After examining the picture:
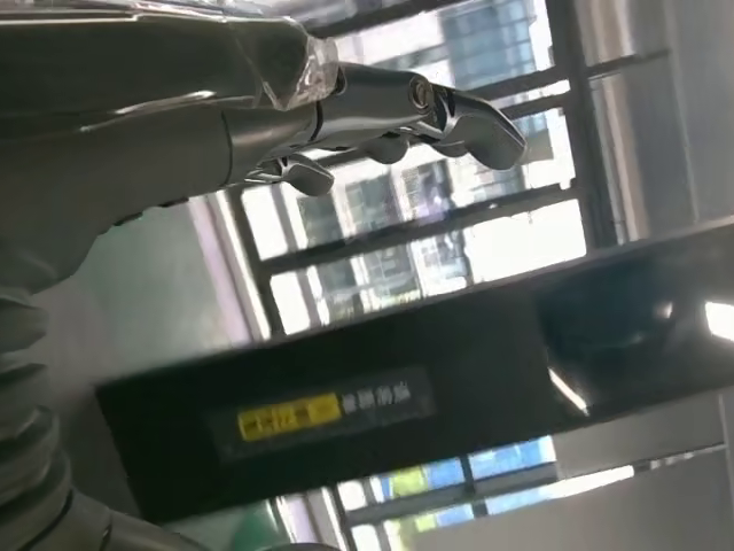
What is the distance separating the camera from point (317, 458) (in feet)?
1.47

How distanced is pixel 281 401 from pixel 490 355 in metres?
0.19

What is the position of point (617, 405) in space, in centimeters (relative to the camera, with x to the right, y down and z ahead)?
(22.2, 11.5, 42.2)

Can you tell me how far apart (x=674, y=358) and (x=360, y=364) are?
0.28m

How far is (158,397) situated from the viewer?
1.498 ft

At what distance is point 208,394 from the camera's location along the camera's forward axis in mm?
451

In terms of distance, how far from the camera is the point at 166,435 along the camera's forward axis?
0.46 meters

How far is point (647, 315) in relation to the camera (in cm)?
41.5

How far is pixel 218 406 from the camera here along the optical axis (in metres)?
0.45

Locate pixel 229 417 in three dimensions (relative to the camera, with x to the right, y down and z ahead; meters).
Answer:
(-0.123, 0.128, 0.452)

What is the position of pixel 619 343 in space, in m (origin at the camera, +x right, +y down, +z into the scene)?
(0.220, 0.059, 0.417)

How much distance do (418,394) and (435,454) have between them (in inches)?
2.25

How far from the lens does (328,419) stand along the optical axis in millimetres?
441

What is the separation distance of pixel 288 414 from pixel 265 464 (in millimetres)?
54

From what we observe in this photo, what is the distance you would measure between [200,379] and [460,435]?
238mm

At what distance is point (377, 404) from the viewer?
0.43 meters

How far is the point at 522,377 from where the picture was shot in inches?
16.42

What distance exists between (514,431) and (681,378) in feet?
0.51
